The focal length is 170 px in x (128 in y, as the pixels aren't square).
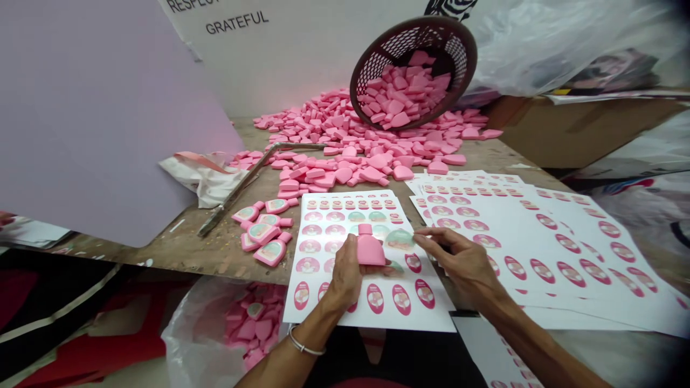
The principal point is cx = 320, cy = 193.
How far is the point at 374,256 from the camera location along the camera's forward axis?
27.8 centimetres

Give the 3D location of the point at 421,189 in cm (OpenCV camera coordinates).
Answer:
(28.6, -1.4, 47.7)

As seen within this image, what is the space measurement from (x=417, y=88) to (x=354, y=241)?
0.76 meters

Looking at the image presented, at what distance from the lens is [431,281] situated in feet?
0.92

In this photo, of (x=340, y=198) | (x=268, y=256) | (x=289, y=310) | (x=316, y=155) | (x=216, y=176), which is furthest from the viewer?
(x=316, y=155)

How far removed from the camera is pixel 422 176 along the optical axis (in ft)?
1.74

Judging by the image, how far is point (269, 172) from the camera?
0.62 metres

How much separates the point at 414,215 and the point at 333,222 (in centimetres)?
20.4

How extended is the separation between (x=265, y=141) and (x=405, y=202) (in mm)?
727

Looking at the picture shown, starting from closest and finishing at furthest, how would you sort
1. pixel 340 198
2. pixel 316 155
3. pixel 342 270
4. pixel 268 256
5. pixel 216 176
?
pixel 342 270, pixel 268 256, pixel 340 198, pixel 216 176, pixel 316 155

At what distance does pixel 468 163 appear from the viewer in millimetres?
569

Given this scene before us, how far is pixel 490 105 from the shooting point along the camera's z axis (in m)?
0.69

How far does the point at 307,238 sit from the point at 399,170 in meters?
0.39

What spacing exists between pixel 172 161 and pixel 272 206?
0.951 ft

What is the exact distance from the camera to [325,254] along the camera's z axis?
0.34m

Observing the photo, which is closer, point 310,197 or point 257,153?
point 310,197

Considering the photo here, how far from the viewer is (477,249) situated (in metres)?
0.22

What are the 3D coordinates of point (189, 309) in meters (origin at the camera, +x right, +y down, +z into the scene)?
(-0.310, 0.366, 0.395)

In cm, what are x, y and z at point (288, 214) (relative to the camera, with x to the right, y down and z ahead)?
(-8.7, 7.9, 45.5)

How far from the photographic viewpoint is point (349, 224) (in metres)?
0.39

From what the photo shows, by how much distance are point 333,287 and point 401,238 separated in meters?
0.14

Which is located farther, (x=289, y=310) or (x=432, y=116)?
(x=432, y=116)

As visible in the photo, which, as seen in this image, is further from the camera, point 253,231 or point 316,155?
point 316,155
